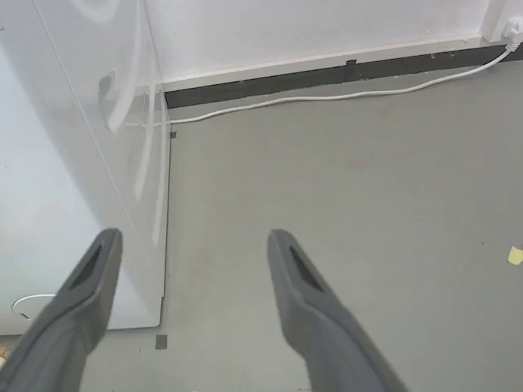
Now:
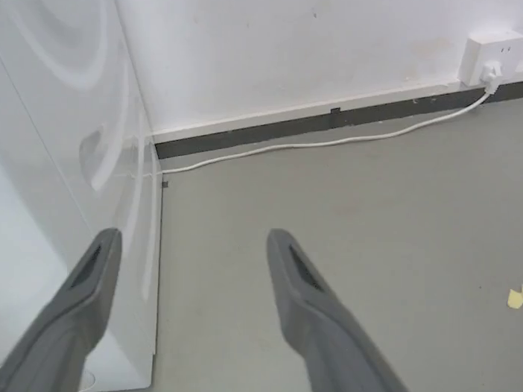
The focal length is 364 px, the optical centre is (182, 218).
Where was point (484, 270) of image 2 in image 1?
[487, 228]
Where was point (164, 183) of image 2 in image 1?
[172, 134]
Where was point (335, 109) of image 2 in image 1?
[351, 61]
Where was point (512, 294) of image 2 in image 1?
[513, 250]
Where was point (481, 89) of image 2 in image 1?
[502, 46]
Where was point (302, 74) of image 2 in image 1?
[319, 21]
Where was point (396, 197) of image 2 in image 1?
[406, 154]
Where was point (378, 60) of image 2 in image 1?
[400, 10]
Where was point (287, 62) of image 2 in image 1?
[305, 8]
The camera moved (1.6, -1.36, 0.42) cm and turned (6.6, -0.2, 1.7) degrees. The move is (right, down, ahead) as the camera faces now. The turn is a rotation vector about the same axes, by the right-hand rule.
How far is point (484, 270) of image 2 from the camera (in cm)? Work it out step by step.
In image 1: (487, 228)
Lens distortion: too large to triangulate
Depth ≈ 51.5 cm
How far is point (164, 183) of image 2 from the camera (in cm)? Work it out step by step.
In image 1: (172, 134)
Lens distortion: small
Without the rotation = (172, 134) rotated by (-6.6, 0.2, -1.7) degrees = (172, 178)
Parallax in x = 172 - 164 = 8 px, too small to triangulate
Depth ≈ 80.9 cm
